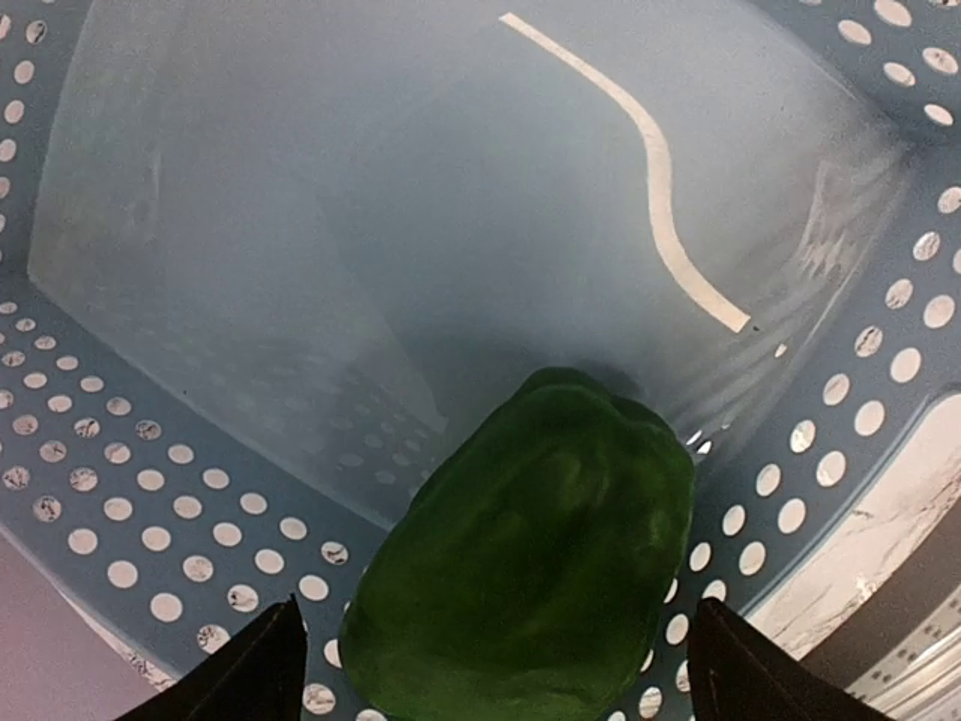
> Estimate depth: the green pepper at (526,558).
Roughly 9.6 cm.
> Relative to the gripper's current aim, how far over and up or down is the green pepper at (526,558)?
Adjust 0.6 cm to the right and 1.3 cm up.
